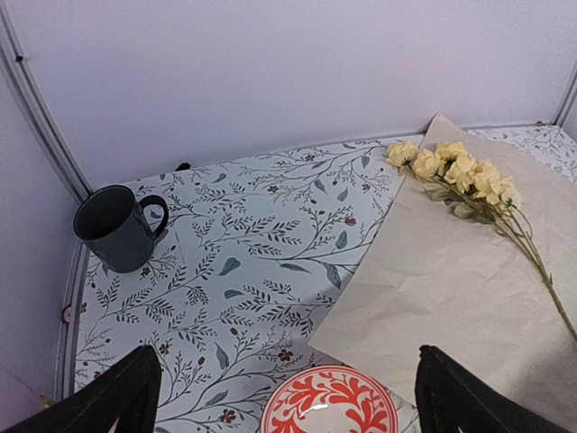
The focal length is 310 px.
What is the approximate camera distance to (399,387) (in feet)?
0.754

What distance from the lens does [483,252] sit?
366mm

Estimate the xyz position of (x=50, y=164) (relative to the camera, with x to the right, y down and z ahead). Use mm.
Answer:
(-399, -81, 412)

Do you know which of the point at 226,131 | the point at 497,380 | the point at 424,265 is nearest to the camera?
the point at 497,380

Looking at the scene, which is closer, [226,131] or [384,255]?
[384,255]

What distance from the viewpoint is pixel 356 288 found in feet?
1.094

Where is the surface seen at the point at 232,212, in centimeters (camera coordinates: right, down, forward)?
(-7.7, 0.0, 43.7)

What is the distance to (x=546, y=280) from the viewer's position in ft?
1.053

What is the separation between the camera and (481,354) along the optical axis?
0.883 feet

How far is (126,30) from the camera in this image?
13.10 inches

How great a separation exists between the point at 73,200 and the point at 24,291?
21.8cm

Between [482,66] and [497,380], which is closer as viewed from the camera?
[497,380]

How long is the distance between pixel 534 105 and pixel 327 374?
795mm

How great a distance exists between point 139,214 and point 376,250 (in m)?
0.301

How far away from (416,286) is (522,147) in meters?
0.466

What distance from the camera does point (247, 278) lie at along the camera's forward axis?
1.204 feet

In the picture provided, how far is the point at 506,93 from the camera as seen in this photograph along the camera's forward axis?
537 millimetres

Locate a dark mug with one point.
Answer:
(113, 225)
